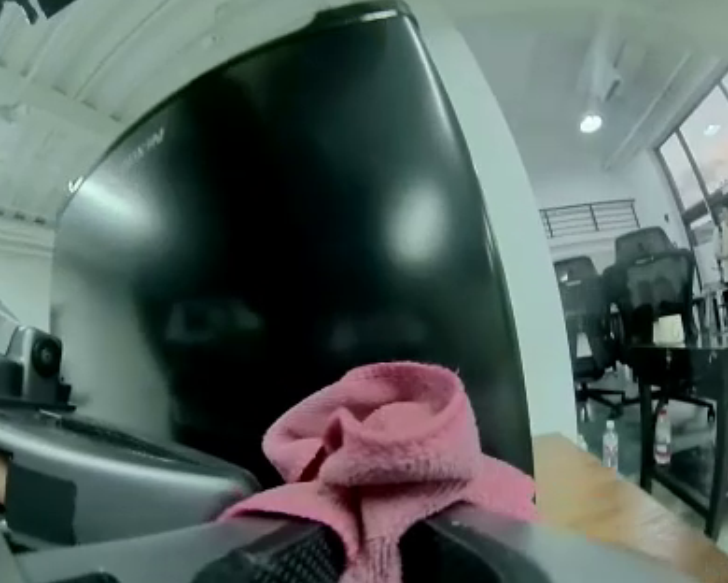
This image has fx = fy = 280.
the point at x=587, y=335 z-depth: 1.6 m
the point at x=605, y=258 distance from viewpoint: 5.6 m
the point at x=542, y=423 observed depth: 0.8 m
